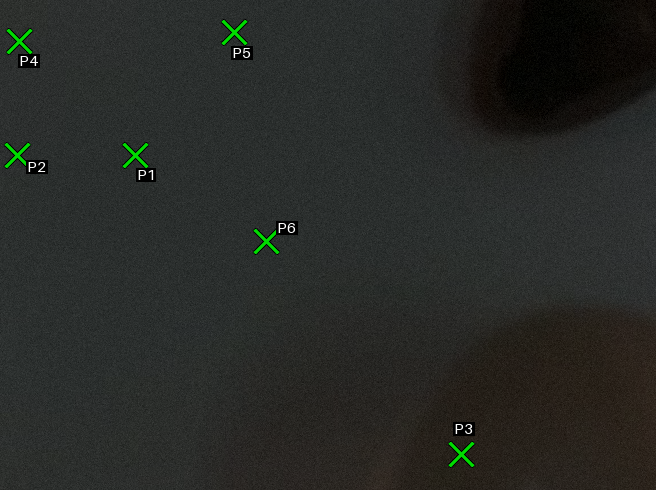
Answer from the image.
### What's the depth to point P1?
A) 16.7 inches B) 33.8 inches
A

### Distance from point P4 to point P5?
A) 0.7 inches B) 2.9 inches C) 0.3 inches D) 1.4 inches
B

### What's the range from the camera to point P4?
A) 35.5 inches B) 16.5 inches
B

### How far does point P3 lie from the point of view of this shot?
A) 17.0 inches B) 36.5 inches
A

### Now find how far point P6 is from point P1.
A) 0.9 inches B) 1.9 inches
B

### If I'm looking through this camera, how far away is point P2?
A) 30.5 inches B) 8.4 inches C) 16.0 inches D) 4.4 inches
C

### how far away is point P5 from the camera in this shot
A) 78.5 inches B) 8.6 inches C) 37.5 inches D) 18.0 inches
D

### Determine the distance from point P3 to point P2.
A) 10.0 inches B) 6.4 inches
B

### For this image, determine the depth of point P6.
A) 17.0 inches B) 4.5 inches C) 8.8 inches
A

